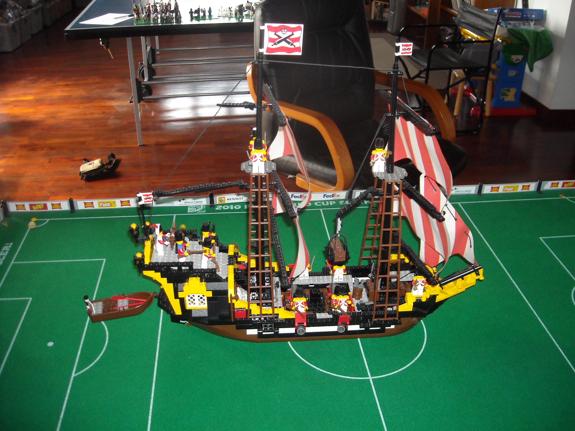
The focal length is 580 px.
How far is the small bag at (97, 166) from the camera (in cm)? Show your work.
Edges: (80, 169), (116, 162)
Actual span ≈ 19.7 cm
Span in the image = √((116 − 80)² + (169 − 162)²) = 37 px
Depth = focal length × actual span ÷ span in the image = 580 × 19.7 ÷ 37 = 308.8 cm
